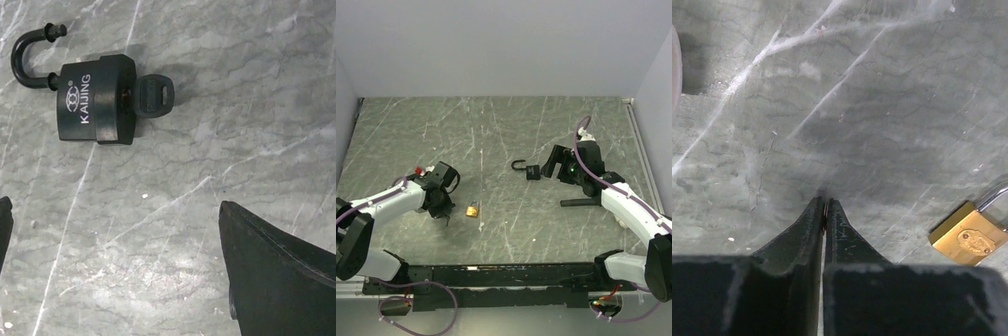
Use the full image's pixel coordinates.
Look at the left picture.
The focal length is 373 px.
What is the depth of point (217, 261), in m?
0.238
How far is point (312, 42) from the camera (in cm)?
20.8
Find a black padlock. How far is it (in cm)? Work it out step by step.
Position in the image: (95, 110)
Edges: (61, 140), (103, 55)
Span in the image = √((103 - 61)² + (140 - 55)²) = 95 px
Real span ≈ 6.2 cm
Depth = focal length · real span / span in the image = 373 · 6.2 / 95 = 24.3 cm
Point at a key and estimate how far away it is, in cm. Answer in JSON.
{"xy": [154, 95], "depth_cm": 22.5}
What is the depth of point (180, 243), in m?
0.247
